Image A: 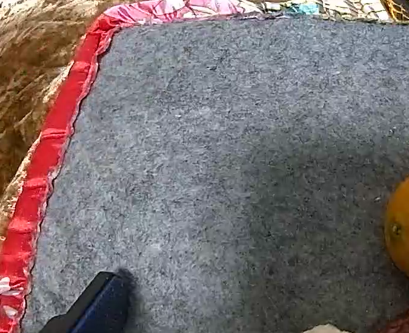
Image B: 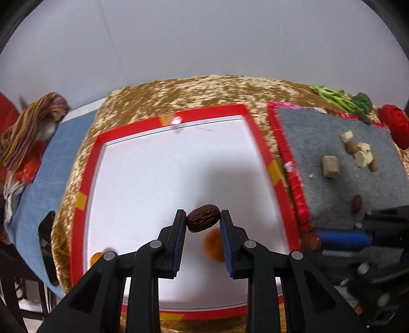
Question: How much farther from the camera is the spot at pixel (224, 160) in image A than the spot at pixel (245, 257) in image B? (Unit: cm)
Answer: 4.7 centimeters

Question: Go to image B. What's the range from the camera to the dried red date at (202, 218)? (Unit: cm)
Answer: ~11.3 centimeters

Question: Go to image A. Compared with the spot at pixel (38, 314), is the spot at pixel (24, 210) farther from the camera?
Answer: yes

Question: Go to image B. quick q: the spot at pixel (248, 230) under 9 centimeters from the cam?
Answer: no

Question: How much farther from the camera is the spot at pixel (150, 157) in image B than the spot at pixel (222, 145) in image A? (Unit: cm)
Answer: 10.0 centimeters

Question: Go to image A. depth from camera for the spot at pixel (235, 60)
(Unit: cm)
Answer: ~14.1 centimeters

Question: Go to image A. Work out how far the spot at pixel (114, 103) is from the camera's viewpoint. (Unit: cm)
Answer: ~14.3 centimeters

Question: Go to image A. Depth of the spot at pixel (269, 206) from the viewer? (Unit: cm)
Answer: ~10.8 centimeters

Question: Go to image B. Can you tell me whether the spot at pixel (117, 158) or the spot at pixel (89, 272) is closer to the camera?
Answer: the spot at pixel (89, 272)

